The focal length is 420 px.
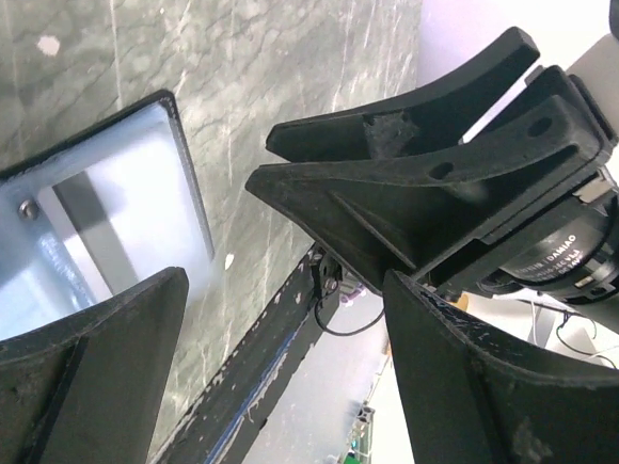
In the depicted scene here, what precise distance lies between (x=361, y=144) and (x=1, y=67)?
0.143 meters

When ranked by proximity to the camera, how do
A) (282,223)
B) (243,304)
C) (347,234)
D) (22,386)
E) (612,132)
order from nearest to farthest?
(22,386) < (612,132) < (347,234) < (243,304) < (282,223)

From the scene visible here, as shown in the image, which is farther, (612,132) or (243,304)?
(243,304)

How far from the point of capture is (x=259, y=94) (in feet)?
0.844

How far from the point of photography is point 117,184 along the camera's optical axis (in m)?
0.169

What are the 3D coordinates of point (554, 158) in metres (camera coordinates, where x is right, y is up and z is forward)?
(0.077, 0.023, 0.131)

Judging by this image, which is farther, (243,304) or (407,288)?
(243,304)

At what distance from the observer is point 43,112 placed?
144 millimetres

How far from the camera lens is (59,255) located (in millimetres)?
155

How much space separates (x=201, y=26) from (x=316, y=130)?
77mm

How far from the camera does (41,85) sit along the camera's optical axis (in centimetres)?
14.1

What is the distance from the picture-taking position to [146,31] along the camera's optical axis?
174 millimetres

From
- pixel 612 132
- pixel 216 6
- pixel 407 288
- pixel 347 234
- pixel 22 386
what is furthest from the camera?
pixel 216 6

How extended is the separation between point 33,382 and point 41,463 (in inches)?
0.65

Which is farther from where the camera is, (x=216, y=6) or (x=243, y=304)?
(x=243, y=304)

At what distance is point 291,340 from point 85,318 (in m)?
0.304

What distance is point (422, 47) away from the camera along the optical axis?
568mm

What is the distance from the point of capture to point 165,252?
0.204 metres

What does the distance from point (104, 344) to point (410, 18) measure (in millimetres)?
508

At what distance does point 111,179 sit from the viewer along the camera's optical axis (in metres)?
0.166

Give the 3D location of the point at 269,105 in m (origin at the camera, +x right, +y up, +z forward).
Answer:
(-0.026, 0.082, 0.270)

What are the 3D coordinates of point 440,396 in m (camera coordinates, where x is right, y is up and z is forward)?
(0.028, -0.035, 0.090)

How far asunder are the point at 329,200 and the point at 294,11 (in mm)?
162
